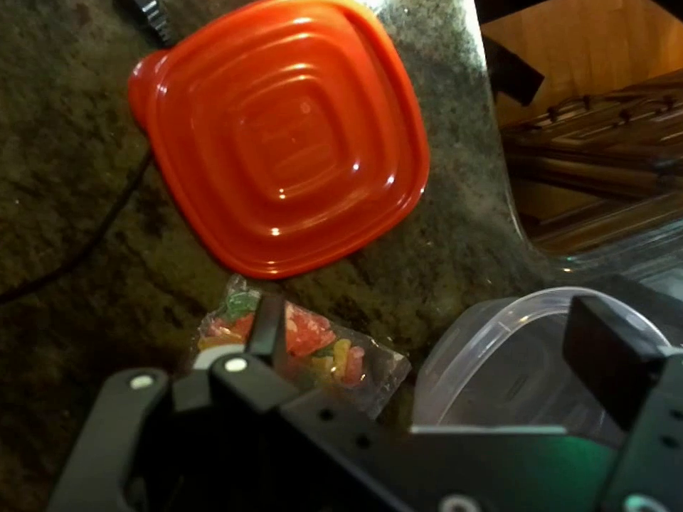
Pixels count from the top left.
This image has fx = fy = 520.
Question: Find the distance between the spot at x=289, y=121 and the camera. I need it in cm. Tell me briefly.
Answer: The camera is separated from the spot at x=289, y=121 by 31.6 cm.

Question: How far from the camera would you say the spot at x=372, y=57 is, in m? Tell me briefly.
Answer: The spot at x=372, y=57 is at a depth of 0.315 m.

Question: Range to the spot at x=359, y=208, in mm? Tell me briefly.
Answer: Measured from the camera, the spot at x=359, y=208 is 336 mm away.

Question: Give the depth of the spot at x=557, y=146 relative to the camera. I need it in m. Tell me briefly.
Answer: The spot at x=557, y=146 lies at roughly 0.841 m from the camera.

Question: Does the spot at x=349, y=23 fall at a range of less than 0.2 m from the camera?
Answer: No

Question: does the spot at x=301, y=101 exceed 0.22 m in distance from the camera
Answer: Yes

